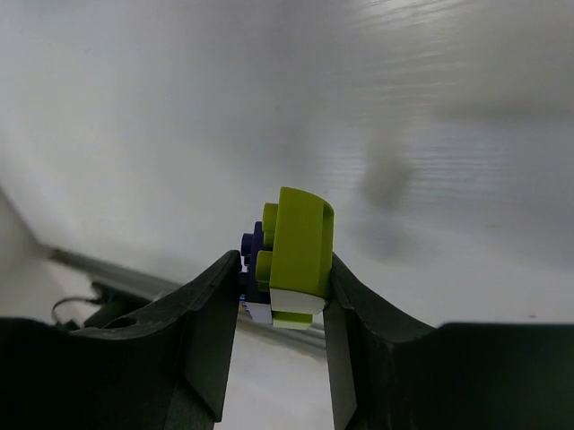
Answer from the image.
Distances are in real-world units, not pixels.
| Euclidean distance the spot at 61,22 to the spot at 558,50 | 346 mm |
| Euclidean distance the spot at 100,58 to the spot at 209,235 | 175 mm |
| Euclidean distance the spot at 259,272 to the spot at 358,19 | 134 mm |
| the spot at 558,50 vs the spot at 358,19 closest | The spot at 558,50 |
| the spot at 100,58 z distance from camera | 286 mm |
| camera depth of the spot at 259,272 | 106 mm |
